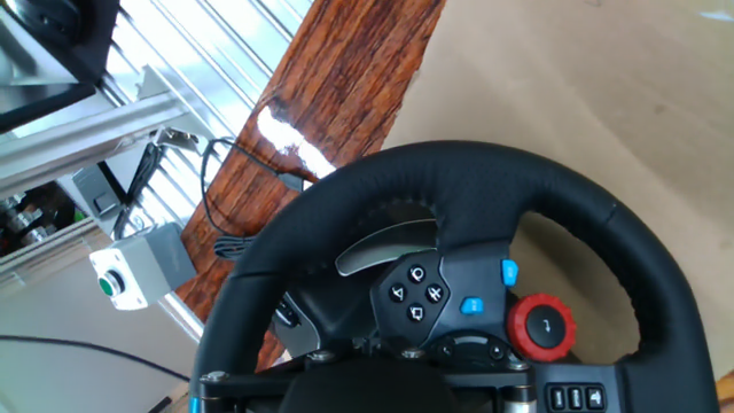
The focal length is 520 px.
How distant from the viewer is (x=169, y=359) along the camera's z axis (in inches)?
81.56

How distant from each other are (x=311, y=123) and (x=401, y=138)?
90mm

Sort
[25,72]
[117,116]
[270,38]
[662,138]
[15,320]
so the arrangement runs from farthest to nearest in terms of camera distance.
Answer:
[15,320] → [25,72] → [117,116] → [270,38] → [662,138]

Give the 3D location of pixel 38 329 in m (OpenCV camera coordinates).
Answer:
(-1.193, 0.415, 1.858)

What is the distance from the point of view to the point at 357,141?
0.43m

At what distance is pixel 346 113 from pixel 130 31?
0.830 feet

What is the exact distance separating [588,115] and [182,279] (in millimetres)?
480

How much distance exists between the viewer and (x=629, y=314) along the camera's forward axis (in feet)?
1.22

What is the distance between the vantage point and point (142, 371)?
199.0 cm

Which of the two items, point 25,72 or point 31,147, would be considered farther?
point 25,72

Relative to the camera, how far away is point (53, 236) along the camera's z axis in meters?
2.02

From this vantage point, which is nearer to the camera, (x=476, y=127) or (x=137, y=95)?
(x=476, y=127)

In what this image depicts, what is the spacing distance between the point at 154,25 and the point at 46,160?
16.5 cm

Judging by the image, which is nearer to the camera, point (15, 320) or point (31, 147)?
point (31, 147)

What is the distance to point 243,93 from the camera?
0.47 m

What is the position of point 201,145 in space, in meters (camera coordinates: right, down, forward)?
(-0.173, -0.070, 0.527)

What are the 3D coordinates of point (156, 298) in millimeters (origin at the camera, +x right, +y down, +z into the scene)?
(-240, 95, 580)

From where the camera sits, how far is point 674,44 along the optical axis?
28.9 centimetres

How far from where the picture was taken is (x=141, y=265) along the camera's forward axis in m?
0.57

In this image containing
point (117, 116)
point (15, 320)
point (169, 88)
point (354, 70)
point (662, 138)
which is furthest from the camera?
point (15, 320)

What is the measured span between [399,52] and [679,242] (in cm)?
22.8

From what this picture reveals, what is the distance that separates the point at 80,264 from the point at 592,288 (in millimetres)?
2129

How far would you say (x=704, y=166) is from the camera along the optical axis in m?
0.31
